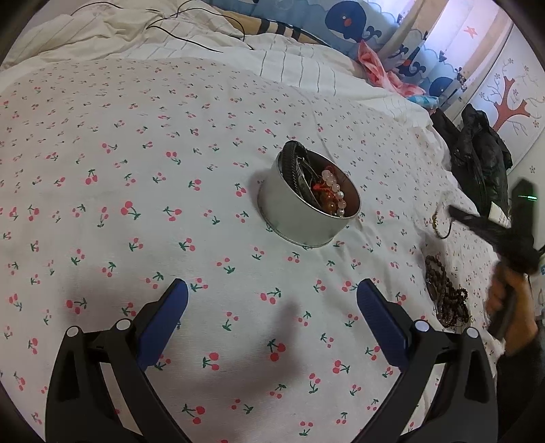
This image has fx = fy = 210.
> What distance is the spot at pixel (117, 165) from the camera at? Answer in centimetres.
15.5 centimetres or so.
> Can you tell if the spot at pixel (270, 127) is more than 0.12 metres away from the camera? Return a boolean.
True
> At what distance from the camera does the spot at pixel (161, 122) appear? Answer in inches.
About 8.2 inches from the camera.
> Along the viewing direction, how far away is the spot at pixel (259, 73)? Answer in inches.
It's 16.4 inches away.
